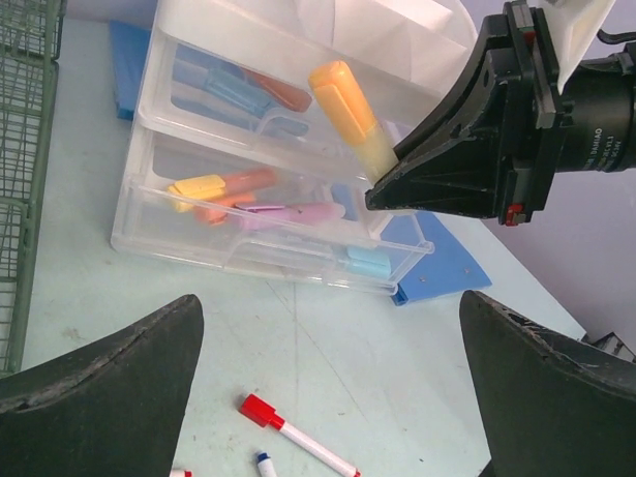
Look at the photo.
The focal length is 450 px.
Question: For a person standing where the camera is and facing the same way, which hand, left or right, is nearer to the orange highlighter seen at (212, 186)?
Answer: left

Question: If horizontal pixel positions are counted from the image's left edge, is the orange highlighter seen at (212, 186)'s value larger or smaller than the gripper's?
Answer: smaller

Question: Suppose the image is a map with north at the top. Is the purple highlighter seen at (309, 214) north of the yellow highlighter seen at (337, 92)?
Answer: no

